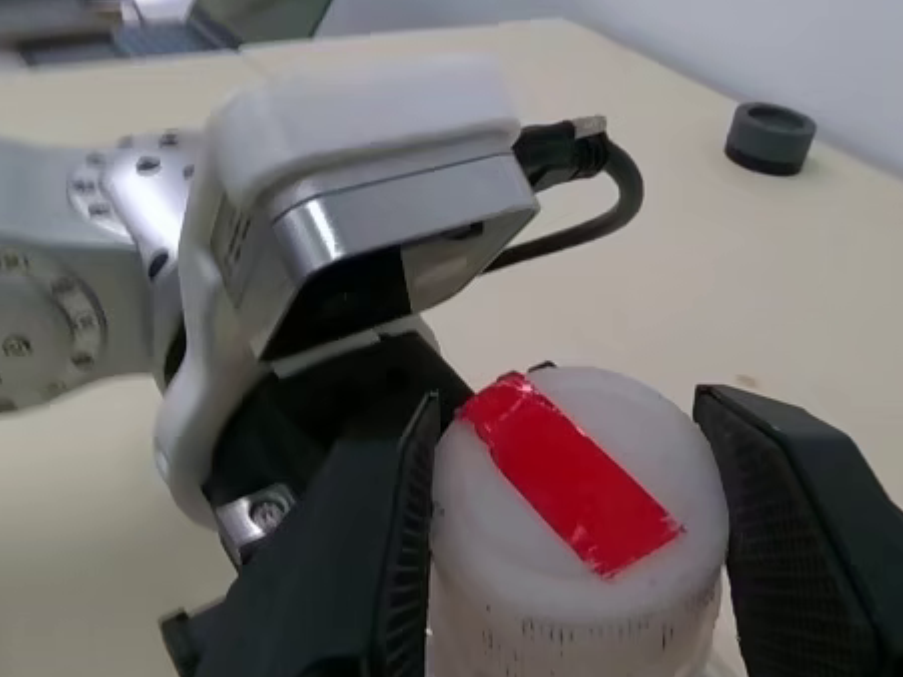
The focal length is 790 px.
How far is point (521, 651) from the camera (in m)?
0.089
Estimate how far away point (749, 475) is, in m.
0.079
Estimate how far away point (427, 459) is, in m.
0.092
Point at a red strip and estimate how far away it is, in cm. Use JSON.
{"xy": [571, 481], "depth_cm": 9.2}
